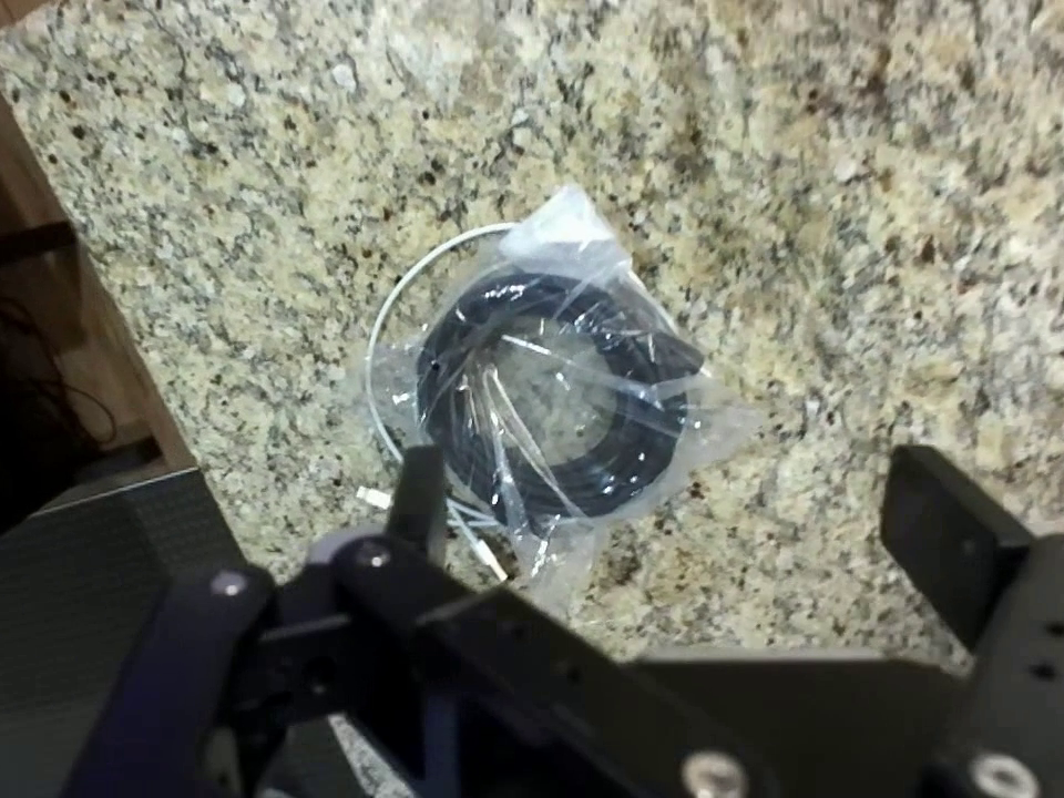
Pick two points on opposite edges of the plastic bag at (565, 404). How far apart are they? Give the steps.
Actual size ≈ 15.3 cm
Opposite edges: (461, 280), (652, 507)
Size in pixels = √((652 − 461)² + (507 − 280)²) = 297 px
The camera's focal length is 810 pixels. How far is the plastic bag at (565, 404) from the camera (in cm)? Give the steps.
Distance from the camera = focal length × actual size ÷ size in pixels = 810 × 15.3 ÷ 297 = 41.7 cm
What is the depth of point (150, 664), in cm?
9.3
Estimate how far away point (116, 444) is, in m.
1.500
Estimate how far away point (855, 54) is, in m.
0.338
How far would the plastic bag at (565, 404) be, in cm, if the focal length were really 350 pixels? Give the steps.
Distance from the camera = focal length × actual size ÷ size in pixels = 350 × 15.3 ÷ 297 = 18.0 cm
